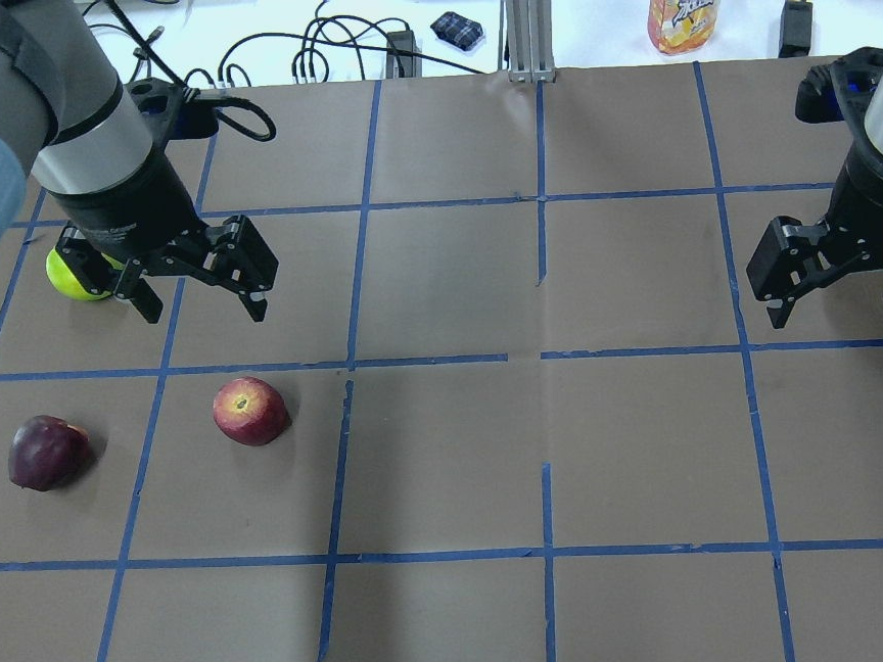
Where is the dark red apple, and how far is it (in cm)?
(45, 453), 79.8 cm
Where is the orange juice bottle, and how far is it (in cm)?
(672, 25), 114.3 cm
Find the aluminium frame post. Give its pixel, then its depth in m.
(527, 22), 0.975 m
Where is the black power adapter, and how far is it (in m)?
(794, 25), 1.158 m
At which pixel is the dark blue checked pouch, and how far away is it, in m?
(461, 32), 1.208 m
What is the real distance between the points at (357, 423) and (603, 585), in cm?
34.5
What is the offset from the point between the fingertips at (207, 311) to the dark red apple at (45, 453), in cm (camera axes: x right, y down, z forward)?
-26.4, 14.4, 18.4
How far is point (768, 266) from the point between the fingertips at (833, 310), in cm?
10.6
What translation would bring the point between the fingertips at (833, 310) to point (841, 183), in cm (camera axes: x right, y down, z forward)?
-4.3, -6.9, -11.3
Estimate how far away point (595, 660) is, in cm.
73.7
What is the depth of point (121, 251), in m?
0.492
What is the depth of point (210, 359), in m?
0.907
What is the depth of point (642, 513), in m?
0.798
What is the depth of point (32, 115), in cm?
35.2
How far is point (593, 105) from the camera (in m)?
1.045
